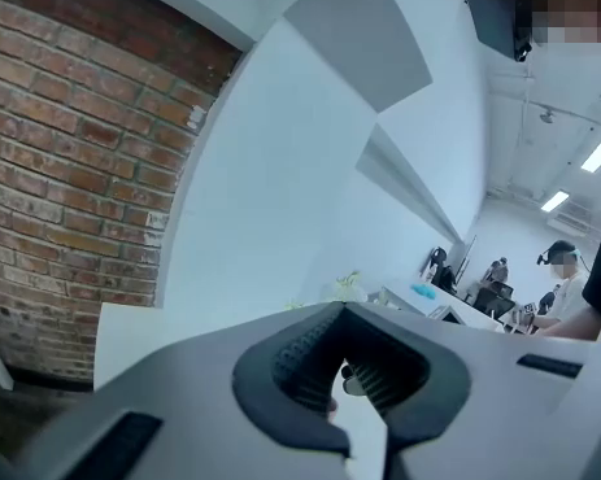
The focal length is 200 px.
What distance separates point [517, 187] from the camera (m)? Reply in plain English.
Measured from the camera, point [517, 187] is 2.41 meters away.
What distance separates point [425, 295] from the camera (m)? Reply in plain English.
Measured from the camera, point [425, 295] is 1.37 meters away.
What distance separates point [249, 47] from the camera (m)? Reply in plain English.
Measured from the camera, point [249, 47] is 0.34 meters away.
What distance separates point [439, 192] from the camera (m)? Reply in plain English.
Measured from the camera, point [439, 192] is 1.21 meters away.
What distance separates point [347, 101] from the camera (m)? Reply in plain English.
Measured from the camera, point [347, 101] is 0.44 meters away.
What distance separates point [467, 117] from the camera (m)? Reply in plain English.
Measured from the camera, point [467, 117] is 1.02 meters away.
